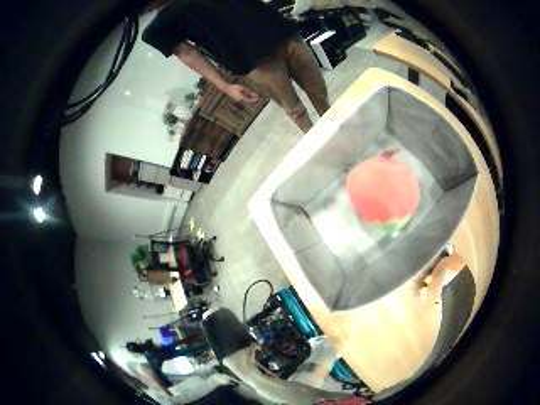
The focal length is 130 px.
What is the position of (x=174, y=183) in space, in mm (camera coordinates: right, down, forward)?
(-1901, -321, 2224)

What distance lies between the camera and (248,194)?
165.9 cm

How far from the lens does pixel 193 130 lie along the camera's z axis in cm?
158.9

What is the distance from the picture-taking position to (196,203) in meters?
2.821

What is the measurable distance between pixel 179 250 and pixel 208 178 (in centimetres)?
146.6

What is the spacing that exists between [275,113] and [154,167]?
2277mm

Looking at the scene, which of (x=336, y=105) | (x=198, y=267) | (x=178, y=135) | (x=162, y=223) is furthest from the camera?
(x=162, y=223)

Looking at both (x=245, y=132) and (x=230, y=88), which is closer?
(x=230, y=88)

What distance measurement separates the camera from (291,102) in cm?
67.8

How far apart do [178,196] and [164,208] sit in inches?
20.29

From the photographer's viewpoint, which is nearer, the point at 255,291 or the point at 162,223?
the point at 255,291

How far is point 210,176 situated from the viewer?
2.429 metres

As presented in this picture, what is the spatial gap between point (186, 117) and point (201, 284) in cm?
304.5

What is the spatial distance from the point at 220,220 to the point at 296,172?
203.1 cm

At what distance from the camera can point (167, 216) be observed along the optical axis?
9.479ft

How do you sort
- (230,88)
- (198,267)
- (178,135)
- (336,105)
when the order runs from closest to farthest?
(336,105), (230,88), (178,135), (198,267)

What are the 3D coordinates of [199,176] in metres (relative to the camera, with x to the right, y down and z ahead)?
(-1.335, -0.441, 2.297)

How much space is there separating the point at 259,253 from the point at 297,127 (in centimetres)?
151.3

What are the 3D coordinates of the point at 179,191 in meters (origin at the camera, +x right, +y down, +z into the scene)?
(-2.140, -0.178, 2.705)

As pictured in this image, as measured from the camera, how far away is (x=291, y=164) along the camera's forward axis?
0.247 metres

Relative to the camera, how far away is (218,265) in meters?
1.915

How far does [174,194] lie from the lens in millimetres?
2678

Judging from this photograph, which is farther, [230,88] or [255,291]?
[255,291]
